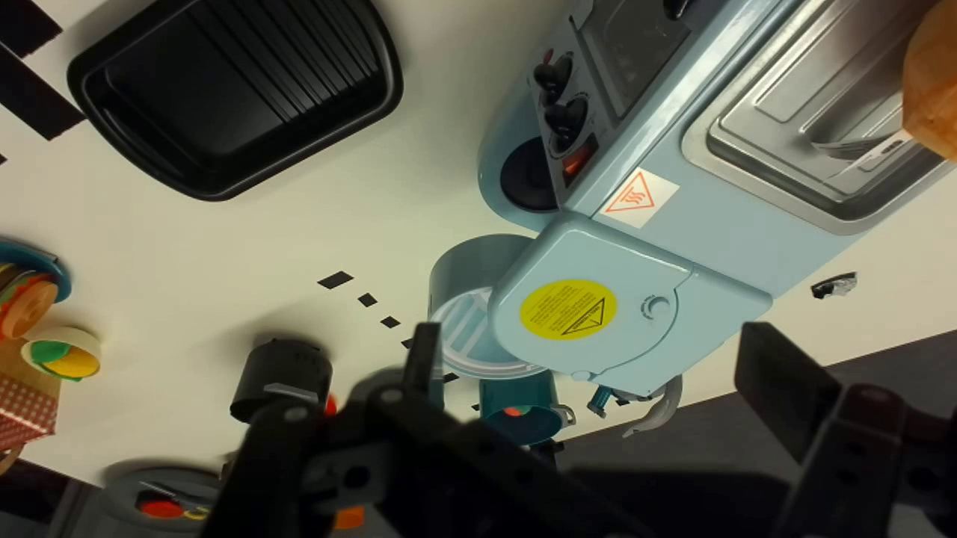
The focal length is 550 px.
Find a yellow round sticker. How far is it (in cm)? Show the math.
Pixel: (570, 308)
Edge pixels: (520, 309), (615, 309)
Size in pixels = 615 - 520 = 95 px
True size ~ 6.3 cm
Distance from the camera = focal length * true size / size in pixels = 550 * 6.3 / 95 = 36.5 cm
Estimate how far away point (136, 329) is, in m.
0.678
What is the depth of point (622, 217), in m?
0.318
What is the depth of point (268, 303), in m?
0.657
